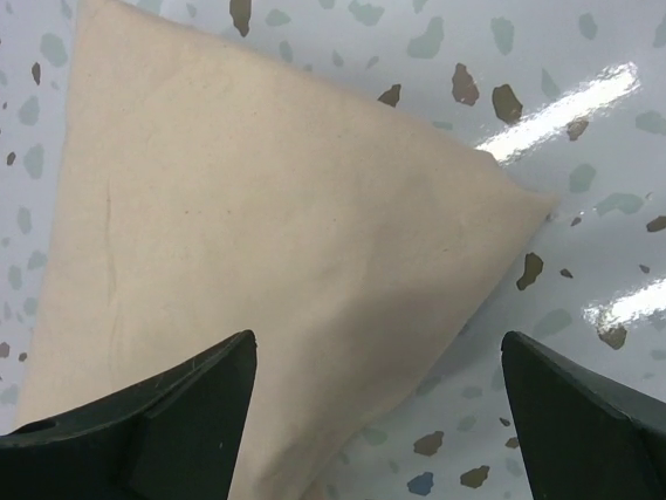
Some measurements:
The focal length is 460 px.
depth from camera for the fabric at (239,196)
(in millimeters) 191
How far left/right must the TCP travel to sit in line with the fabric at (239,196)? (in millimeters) 58 to the left
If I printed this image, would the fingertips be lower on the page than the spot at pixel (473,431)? no
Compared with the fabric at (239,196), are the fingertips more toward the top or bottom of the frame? bottom
